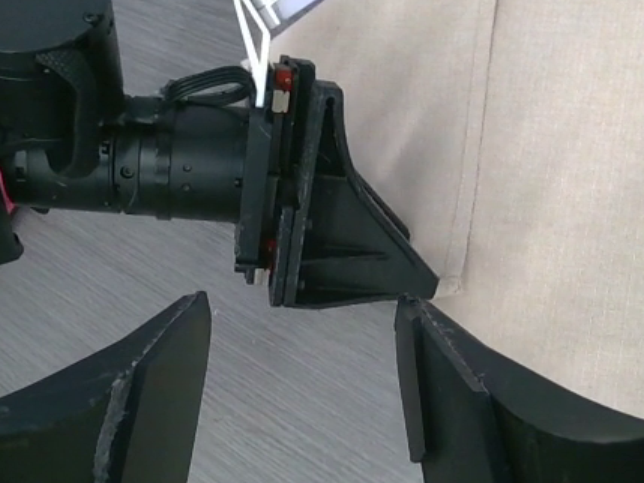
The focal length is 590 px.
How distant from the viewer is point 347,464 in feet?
1.142

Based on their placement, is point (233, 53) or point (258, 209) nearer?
point (258, 209)

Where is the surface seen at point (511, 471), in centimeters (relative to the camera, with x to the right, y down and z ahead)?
(2.3, 2.8, 7.2)

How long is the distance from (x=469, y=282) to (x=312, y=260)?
122 millimetres

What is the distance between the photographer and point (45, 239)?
0.462 m

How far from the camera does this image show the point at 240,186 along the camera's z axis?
249mm

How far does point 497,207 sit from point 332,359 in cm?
13.5

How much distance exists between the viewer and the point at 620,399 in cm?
30.7

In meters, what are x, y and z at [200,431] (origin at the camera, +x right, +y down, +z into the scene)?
(-0.080, 0.125, 0.384)

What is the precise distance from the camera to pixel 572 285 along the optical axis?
326 mm

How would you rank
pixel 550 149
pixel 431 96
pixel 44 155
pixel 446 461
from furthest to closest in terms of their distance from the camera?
pixel 431 96, pixel 550 149, pixel 44 155, pixel 446 461

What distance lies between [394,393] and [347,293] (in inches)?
3.82

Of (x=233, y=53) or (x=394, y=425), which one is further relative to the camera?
(x=233, y=53)

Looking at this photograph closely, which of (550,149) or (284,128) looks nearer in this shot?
(284,128)

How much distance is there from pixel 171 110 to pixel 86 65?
0.167 feet

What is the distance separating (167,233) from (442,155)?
0.201m

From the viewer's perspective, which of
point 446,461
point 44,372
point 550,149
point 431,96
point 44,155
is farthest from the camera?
point 44,372

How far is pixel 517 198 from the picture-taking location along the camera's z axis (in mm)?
345

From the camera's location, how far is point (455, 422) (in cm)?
9.9

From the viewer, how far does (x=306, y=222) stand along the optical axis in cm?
25.6

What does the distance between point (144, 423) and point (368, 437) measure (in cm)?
27.1

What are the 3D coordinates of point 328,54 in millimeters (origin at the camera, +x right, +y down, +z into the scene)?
(4, -128, 402)

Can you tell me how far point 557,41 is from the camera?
0.357 metres
